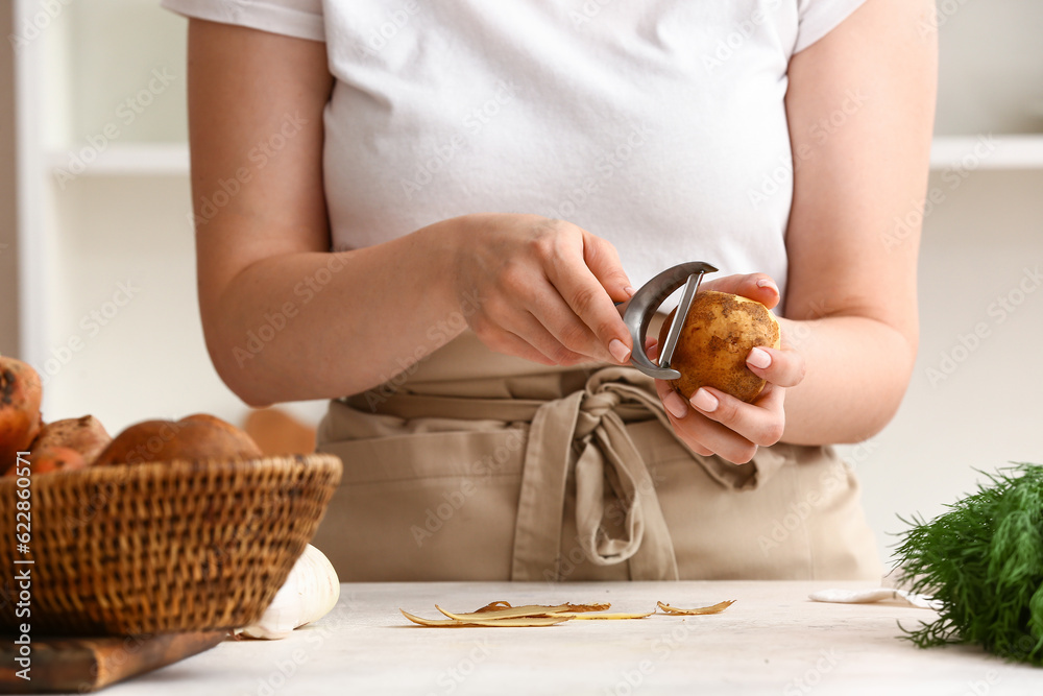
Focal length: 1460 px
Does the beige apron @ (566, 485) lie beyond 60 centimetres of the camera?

Yes

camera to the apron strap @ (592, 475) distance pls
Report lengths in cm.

Approximately 101.7 centimetres

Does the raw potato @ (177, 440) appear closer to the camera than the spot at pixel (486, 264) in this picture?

Yes

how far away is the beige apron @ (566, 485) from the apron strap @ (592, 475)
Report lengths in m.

Approximately 0.029 metres

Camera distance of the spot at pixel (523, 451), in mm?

Approximately 1039 millimetres

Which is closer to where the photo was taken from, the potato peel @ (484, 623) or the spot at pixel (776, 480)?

The potato peel @ (484, 623)

